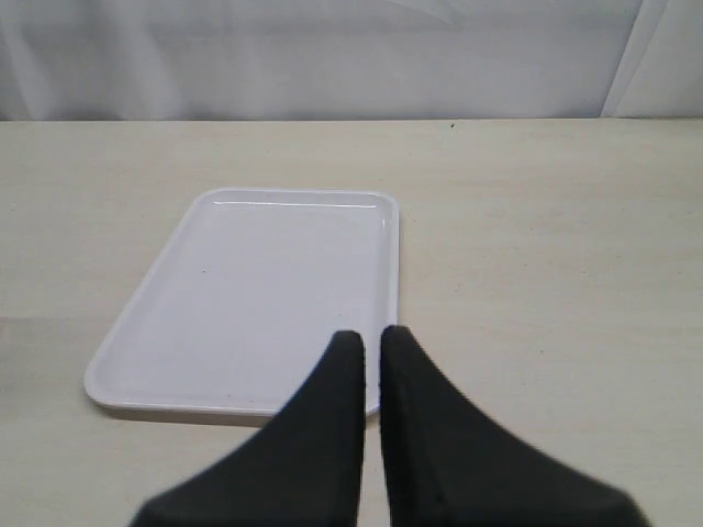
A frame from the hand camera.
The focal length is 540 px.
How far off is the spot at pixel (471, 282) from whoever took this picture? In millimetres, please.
446 millimetres

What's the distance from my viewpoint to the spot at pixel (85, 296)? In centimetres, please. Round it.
44 centimetres

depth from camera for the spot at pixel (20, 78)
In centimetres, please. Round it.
72 centimetres

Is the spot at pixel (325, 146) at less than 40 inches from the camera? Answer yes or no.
yes

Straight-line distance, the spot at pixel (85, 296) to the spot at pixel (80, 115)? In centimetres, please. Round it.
42 centimetres

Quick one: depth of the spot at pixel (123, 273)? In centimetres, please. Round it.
46 centimetres

